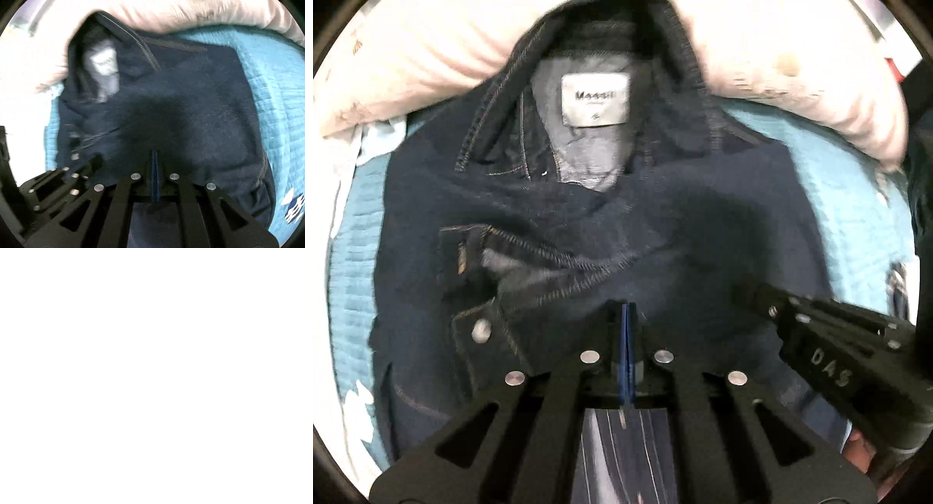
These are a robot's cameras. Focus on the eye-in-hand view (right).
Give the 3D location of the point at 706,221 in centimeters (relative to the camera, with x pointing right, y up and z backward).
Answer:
(6.4, 2.2, -17.1)

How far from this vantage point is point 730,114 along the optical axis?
21.5 cm

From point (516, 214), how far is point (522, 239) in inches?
0.76

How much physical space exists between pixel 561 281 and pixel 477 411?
0.105 meters

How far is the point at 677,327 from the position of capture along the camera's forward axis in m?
0.148

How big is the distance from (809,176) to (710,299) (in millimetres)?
216

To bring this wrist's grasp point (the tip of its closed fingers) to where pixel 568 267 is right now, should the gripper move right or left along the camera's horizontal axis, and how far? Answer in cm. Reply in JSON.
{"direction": "left", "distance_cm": 3.5}

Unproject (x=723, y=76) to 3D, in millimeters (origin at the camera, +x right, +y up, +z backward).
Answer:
(89, 153, -152)

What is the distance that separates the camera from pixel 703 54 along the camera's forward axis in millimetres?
133

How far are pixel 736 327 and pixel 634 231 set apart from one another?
0.335 feet

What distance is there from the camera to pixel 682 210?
171mm

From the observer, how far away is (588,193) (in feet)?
0.556

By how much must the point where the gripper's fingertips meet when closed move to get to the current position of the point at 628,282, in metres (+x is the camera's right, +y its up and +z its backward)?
(0.004, 0.015, -0.023)

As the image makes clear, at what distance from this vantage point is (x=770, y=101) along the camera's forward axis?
0.571ft

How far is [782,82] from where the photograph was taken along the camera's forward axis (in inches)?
5.75

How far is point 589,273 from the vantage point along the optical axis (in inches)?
6.00

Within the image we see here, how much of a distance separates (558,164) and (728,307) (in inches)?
6.61

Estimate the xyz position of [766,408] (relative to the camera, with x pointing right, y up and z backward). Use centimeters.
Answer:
(4.3, -4.7, -4.9)

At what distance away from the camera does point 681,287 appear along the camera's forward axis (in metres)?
0.157

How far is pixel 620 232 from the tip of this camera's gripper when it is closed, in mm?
58

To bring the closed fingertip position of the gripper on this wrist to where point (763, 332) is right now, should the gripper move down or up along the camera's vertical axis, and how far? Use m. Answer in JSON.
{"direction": "down", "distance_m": 0.028}

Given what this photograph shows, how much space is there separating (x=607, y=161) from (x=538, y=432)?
180 mm
